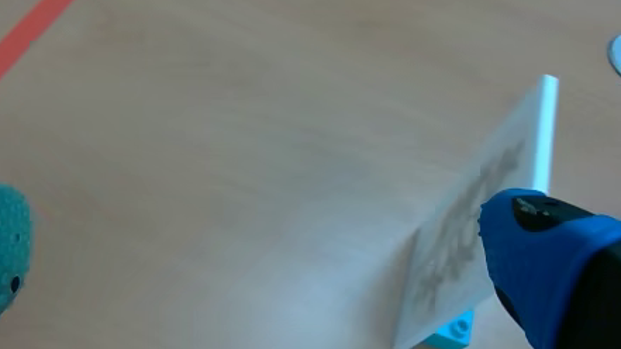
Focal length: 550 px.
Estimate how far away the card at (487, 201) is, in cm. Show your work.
Physical size ≈ 15.8 cm
Opposite edges: (409, 348), (554, 78)
Size in pixels = √((554 - 409)² + (348 - 78)²) = 306 px
Distance = focal length · physical size / size in pixels = 550 · 15.8 / 306 = 28.4 cm
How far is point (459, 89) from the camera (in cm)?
44.2
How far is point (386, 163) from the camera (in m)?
0.39
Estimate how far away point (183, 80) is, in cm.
39.6
